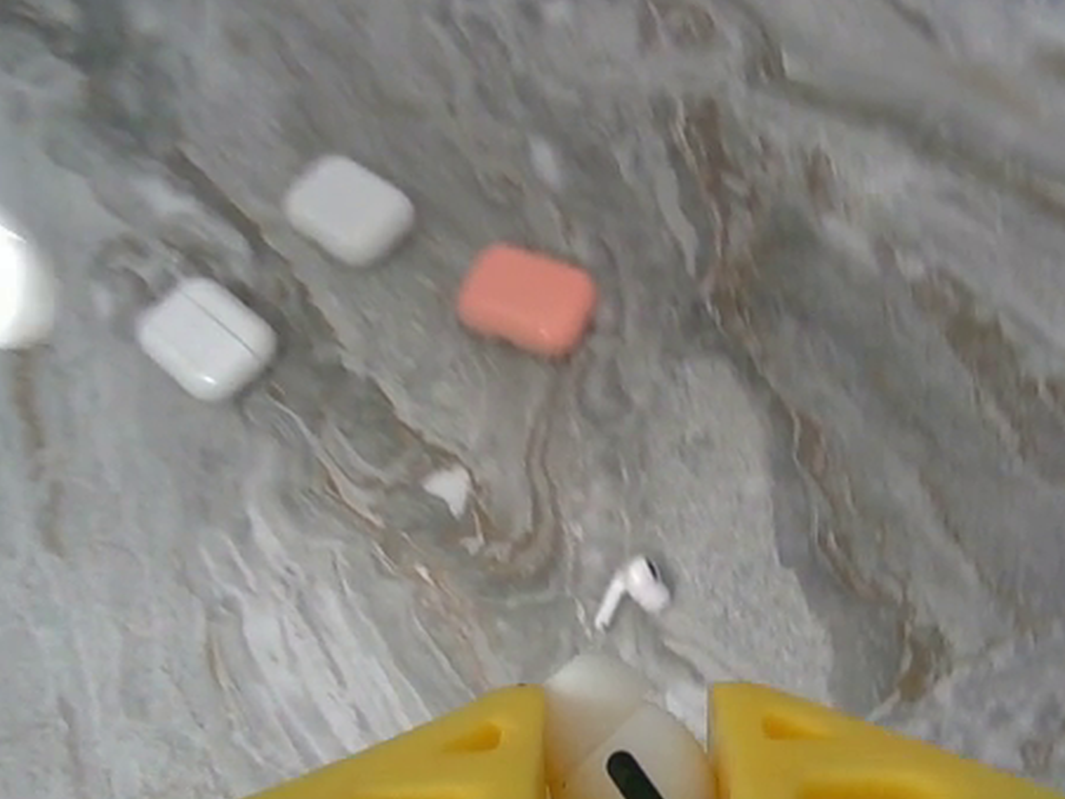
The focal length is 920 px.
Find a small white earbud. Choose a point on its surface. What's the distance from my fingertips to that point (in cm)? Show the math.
Where the fingertips would meet: pixel (633, 731), depth ~ 9.3 cm
Small white earbud: pixel (637, 580), depth ~ 35.5 cm
Ahead = object depth - fingertip depth = 35.5 - 9.3 = 26.2 cm
Right of the fingertips ~ 0.5 cm
Down from the fingertips ~ 4.1 cm
Total distance = sqrt(ahead**2 + right**2 + down**2) = sqrt(26.2**2 + 0.5**2 + 4.1**2) = 26.5 cm
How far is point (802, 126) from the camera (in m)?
0.476
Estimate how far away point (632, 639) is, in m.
0.357
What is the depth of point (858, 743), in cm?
7.6
